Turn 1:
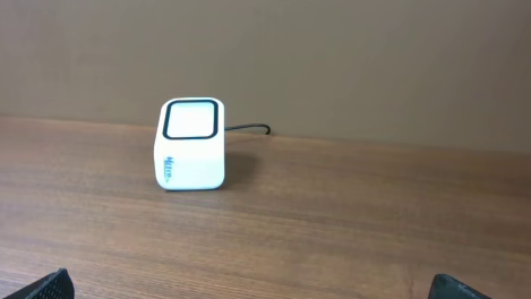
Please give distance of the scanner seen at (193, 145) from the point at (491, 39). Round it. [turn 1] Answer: 17 inches
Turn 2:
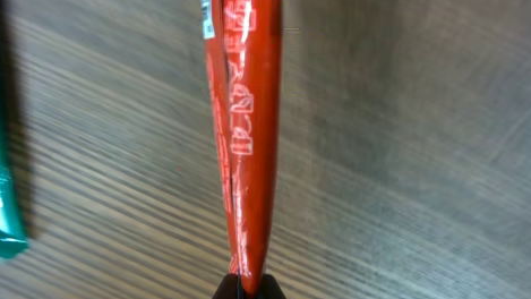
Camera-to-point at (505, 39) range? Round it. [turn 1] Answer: 20 inches
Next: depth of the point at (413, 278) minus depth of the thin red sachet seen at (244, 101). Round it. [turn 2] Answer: 3 inches
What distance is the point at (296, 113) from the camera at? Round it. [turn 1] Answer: 24 inches
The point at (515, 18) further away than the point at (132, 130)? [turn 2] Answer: No
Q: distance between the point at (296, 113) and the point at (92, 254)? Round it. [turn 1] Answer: 15 inches
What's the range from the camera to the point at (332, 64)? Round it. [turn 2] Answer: 5 inches
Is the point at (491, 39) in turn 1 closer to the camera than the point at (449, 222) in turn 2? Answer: No
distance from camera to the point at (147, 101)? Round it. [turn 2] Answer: 6 inches
